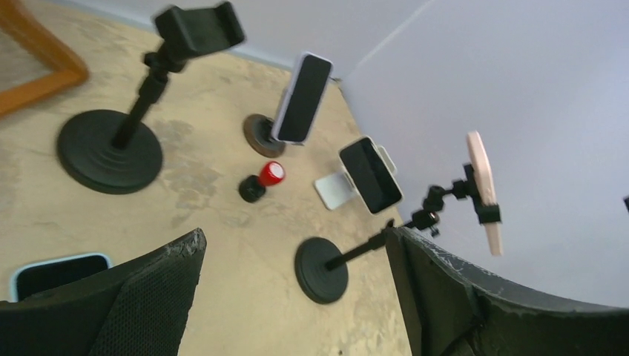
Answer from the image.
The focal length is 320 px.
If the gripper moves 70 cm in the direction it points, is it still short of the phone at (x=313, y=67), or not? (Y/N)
N.
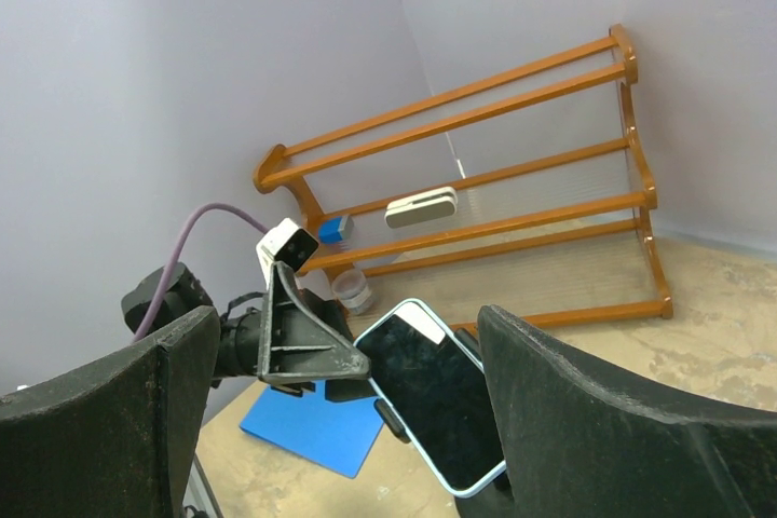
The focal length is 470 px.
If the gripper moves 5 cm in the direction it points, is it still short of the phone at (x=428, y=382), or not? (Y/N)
Y.
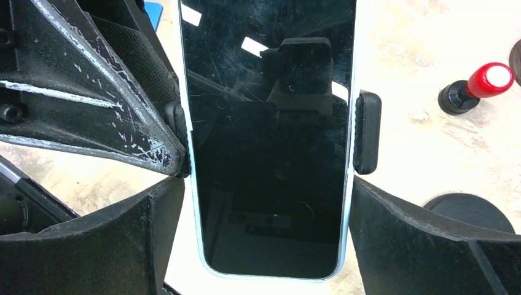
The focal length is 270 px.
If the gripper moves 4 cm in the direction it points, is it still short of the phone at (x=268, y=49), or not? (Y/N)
N.
